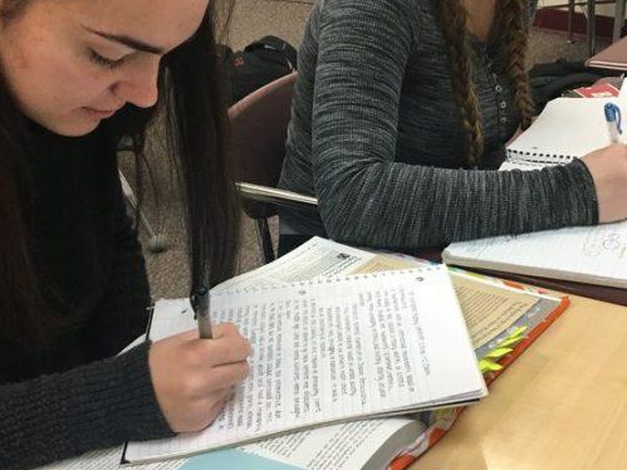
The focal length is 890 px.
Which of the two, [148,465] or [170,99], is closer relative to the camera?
[148,465]

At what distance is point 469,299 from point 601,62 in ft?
2.64

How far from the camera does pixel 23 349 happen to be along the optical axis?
0.93m

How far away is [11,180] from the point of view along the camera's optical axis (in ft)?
2.72

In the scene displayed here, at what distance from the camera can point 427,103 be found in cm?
126

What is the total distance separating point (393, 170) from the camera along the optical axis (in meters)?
1.06

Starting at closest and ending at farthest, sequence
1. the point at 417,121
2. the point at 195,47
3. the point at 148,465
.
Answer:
the point at 148,465
the point at 195,47
the point at 417,121

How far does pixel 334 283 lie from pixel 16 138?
336 mm

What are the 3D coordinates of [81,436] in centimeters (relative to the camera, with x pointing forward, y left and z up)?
(73, 18, -16)

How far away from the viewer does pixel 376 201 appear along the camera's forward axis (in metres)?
1.04

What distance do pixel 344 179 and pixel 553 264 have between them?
0.87ft

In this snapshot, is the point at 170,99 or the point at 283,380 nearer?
the point at 283,380

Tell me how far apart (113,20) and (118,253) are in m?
0.47

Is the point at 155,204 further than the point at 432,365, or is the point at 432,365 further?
the point at 155,204

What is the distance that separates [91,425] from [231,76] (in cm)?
155

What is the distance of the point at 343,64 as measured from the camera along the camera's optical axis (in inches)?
43.3

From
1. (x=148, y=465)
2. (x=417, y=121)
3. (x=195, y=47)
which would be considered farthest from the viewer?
(x=417, y=121)

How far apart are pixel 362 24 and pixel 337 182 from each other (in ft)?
0.70

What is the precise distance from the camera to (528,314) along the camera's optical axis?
34.0 inches

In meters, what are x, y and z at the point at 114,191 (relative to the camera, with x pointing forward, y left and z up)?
(1.09, 0.24, 0.05)

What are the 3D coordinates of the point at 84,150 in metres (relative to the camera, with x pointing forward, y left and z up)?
(1.02, 0.26, 0.10)

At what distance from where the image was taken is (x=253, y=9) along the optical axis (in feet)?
15.3

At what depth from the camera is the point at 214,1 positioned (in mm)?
879
